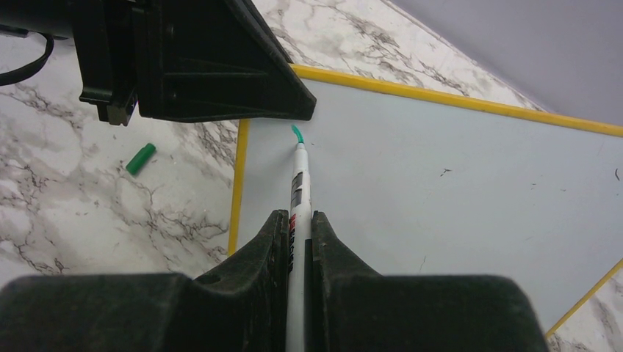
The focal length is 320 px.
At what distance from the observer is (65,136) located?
0.362m

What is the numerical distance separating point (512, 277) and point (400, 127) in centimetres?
19.1

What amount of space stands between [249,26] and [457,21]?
537mm

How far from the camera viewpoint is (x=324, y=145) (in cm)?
19.6

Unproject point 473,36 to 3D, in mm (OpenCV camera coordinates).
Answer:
(279, -250, 550)

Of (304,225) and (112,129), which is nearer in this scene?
(304,225)

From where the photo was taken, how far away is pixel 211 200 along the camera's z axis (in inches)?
14.82

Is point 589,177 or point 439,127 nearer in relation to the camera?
point 439,127

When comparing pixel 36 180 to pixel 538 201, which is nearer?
pixel 538 201

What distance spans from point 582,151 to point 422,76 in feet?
1.124

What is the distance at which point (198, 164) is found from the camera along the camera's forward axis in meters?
0.387

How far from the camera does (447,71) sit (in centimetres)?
54.0

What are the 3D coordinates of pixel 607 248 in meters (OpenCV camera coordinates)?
(0.259, 0.062, 0.277)

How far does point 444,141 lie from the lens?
0.203m

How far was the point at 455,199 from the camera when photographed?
221 millimetres

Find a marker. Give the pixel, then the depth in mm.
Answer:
(297, 177), 165 mm

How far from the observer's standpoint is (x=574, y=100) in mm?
538

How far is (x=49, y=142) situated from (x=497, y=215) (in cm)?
46.0
